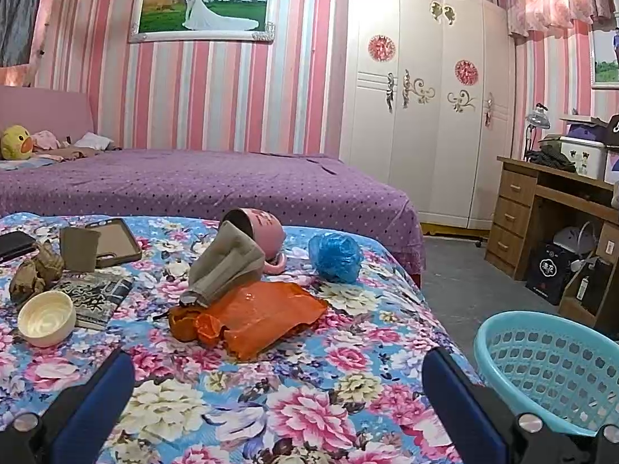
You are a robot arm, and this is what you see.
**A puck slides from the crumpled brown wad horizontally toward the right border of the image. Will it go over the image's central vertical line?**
Yes

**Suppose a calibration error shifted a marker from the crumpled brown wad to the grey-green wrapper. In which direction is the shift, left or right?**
Right

